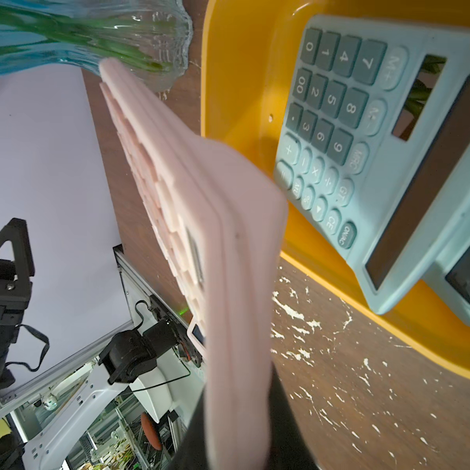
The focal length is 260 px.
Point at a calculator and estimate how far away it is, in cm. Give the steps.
Location: (429, 116)
Edges: (431, 288), (466, 29)
Span in pixels = √((466 − 431)² + (288 − 29)²) = 261 px
Physical span ≈ 12.3 cm
Distance from the camera = focal length × physical span ÷ span in pixels = 260 × 12.3 ÷ 261 = 12.3 cm
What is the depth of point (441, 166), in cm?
10.7
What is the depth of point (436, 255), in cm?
11.0
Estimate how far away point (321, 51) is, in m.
0.16
